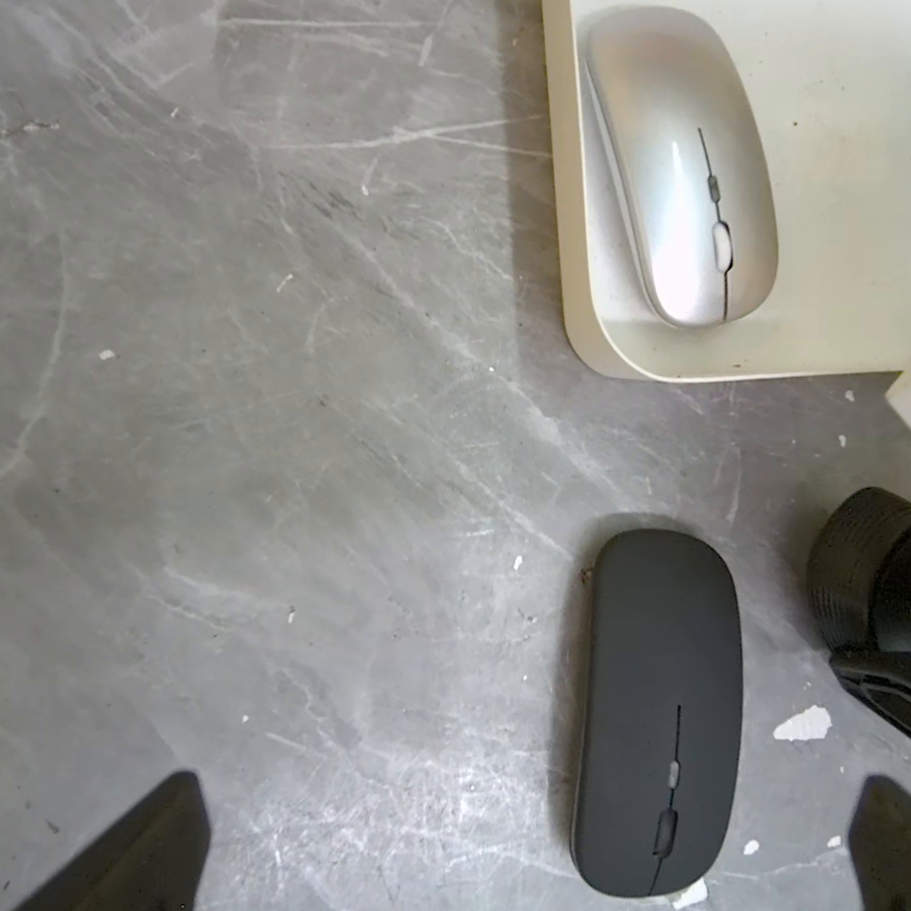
**Tell me the actual length of the silver mouse at [680, 134].**
11 cm

**Next, the distance between the black mouse at [661, 748] and the silver mouse at [680, 134].**
19 cm

